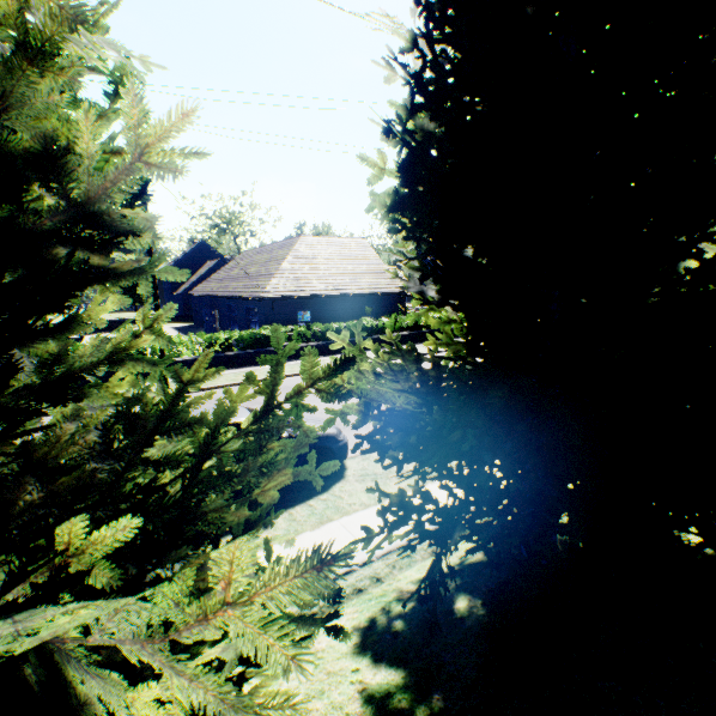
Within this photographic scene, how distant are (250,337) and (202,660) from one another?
19641 mm

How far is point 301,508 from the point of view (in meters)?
7.06

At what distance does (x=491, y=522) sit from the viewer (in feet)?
14.8

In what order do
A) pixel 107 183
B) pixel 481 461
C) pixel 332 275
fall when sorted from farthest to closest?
pixel 332 275 → pixel 481 461 → pixel 107 183

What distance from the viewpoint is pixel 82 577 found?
1.42 m

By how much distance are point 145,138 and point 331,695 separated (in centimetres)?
467

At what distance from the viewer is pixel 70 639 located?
1197 mm

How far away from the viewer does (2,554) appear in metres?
1.30

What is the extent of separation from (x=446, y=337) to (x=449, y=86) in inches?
131

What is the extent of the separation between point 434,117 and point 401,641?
5.53 metres

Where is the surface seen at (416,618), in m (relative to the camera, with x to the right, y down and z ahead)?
(0.66, 2.94, 4.37)

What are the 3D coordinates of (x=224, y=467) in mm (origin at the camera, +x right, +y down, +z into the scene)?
(-576, 471, 1677)

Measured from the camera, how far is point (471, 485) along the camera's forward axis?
4607 mm

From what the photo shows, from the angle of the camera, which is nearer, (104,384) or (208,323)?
(104,384)

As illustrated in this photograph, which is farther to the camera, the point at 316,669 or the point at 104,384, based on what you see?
the point at 316,669

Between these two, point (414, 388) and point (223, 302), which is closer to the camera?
point (414, 388)

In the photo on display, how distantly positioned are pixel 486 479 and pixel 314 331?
20.8 metres

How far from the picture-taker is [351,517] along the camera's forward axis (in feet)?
22.1

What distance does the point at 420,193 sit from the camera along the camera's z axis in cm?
358

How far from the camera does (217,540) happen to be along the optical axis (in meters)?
2.74

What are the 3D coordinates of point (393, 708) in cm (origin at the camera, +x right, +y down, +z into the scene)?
(32, 314, 349)

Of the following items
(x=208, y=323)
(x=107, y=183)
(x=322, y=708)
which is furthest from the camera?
(x=208, y=323)

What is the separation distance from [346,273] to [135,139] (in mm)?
26663
